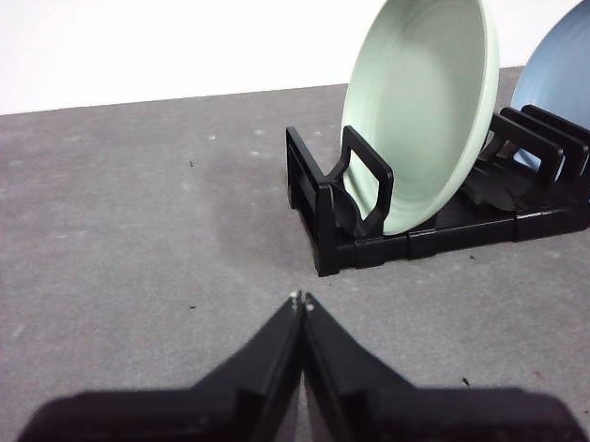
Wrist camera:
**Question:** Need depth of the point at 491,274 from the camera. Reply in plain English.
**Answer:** In this image, the depth of the point at 491,274 is roughly 31.6 centimeters.

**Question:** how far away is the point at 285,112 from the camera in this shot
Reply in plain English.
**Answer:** From the lens, the point at 285,112 is about 63.7 centimeters away.

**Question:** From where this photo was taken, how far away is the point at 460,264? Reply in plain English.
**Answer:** From the lens, the point at 460,264 is about 32.8 centimeters away.

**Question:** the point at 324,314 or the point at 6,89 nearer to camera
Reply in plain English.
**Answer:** Of the point at 324,314 and the point at 6,89, the shallower in depth is the point at 324,314.

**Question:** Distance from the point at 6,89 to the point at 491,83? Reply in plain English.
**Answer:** The Euclidean distance from the point at 491,83 to the point at 6,89 measures 71.8 centimeters.

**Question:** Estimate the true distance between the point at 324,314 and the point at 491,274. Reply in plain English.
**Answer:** distance from the point at 324,314 to the point at 491,274 is roughly 24.6 centimeters

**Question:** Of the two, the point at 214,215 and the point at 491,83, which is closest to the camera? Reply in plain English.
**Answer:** Comparing the point at 214,215 and the point at 491,83, the smaller distance from the camera belongs to the point at 491,83.

